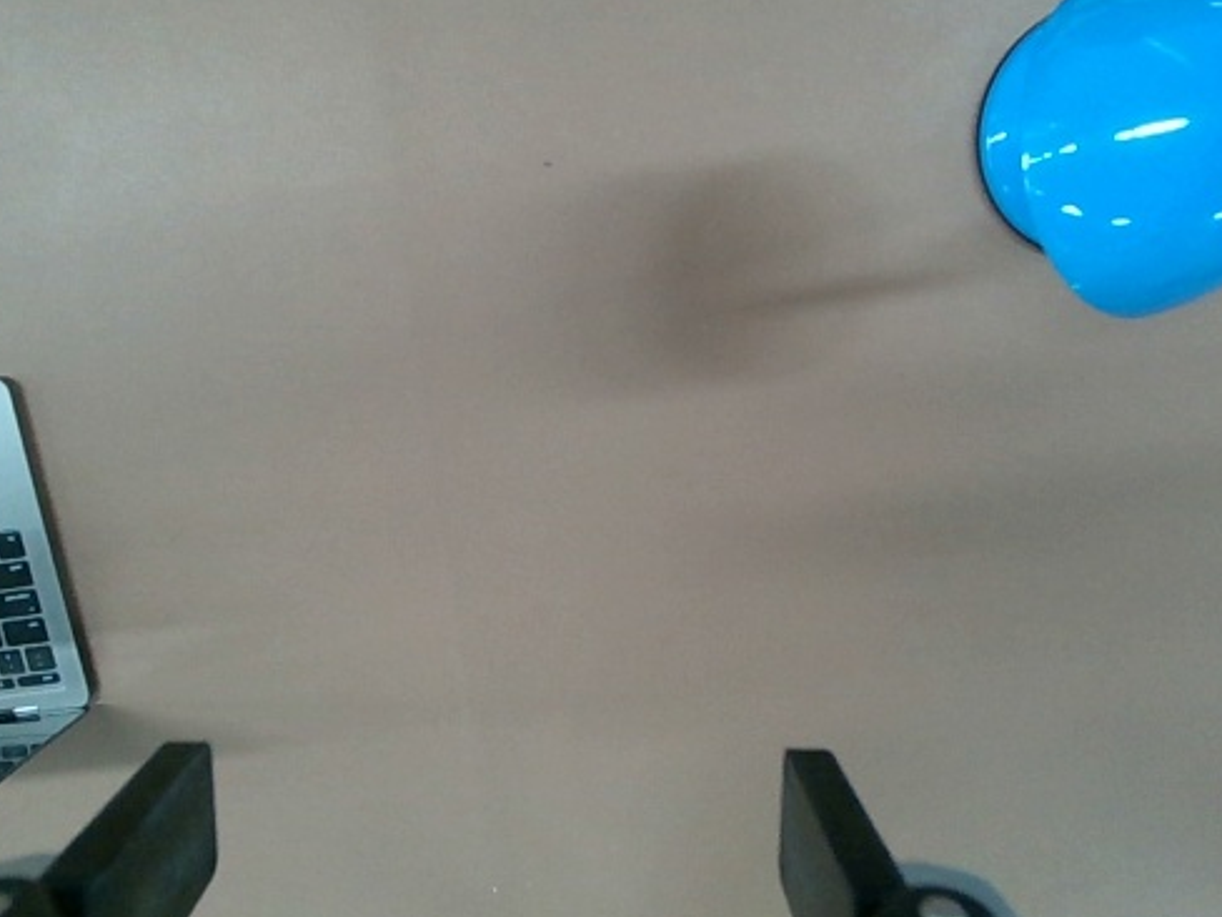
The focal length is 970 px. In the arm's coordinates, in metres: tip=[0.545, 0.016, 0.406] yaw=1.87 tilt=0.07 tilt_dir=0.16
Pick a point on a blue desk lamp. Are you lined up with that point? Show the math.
Blue desk lamp: at (1173, 124)
Where the gripper would land: (551, 388)
Gap right in the picture ~ 0.200 m
Gap up in the picture ~ 0.122 m
Picture right, in the arm's axes = (cos(yaw), sin(yaw)) = (cos(1.87), sin(1.87)) = (-0.295, 0.956)
Picture up, in the arm's axes = (-sin(yaw), cos(yaw)) = (-0.956, -0.295)
Move = gap right * picture right + gap up * picture up = 0.200 * (-0.295, 0.956) + 0.122 * (-0.956, -0.295) = (-0.176, 0.155) m
New position = tip + move = (0.545, 0.016) + (-0.176, 0.155) = (0.369, 0.171) m
Distance to move = sqrt((-0.176)**2 + 0.155**2) = 0.235 m
Lined up (within 0.02 m)? 0.235 >= 0.02, so no
